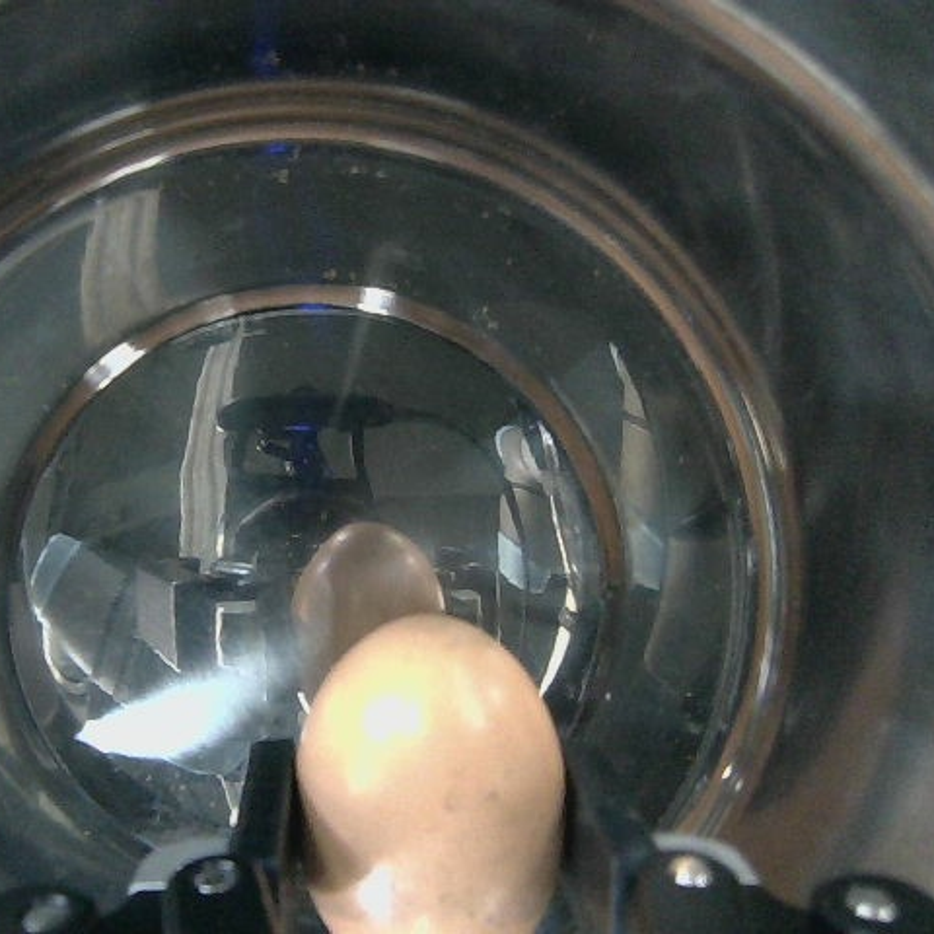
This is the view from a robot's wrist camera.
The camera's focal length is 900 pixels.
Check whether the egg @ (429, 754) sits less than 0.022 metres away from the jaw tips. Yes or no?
No
